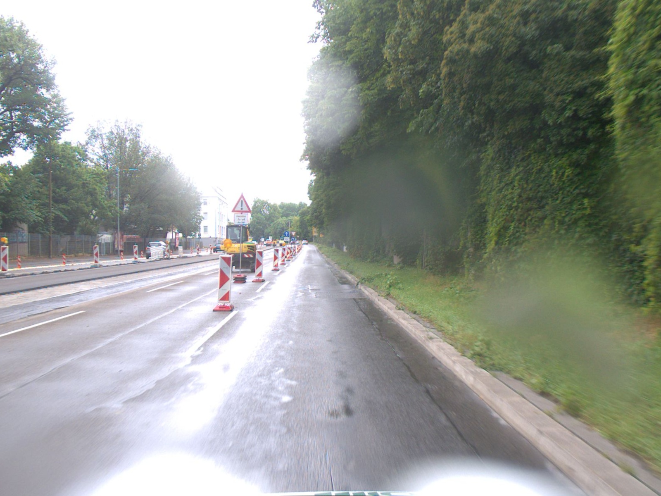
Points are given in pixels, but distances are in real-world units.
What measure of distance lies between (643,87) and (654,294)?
2.57 meters

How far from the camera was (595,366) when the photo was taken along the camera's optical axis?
6880mm

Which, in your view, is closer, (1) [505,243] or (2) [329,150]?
(1) [505,243]

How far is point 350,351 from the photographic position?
9999 mm

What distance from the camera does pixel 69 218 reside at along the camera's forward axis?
70590 millimetres

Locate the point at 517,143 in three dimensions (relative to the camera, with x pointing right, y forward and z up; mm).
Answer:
(3979, 14197, 2120)

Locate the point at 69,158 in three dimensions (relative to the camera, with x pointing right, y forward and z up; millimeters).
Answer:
(-28927, 73938, 9481)

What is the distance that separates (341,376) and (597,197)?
785 cm

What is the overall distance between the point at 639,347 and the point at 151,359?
6068mm

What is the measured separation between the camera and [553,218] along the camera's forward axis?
13860 mm

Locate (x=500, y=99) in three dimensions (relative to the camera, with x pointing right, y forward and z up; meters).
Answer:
(3.48, 13.68, 2.90)

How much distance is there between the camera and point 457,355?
8646mm

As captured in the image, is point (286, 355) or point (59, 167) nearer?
point (286, 355)

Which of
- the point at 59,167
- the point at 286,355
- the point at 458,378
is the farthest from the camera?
the point at 59,167

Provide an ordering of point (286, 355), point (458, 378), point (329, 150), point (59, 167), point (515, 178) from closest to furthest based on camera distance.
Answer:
point (458, 378) → point (286, 355) → point (515, 178) → point (329, 150) → point (59, 167)

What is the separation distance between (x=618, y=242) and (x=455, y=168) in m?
6.79

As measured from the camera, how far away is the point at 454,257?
2359 cm

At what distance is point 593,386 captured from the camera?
228 inches

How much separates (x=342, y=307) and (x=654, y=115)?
944cm

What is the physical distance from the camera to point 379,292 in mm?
19342

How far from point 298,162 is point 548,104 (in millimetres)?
31978

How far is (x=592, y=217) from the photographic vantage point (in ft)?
43.5

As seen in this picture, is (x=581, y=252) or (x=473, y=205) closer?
(x=581, y=252)
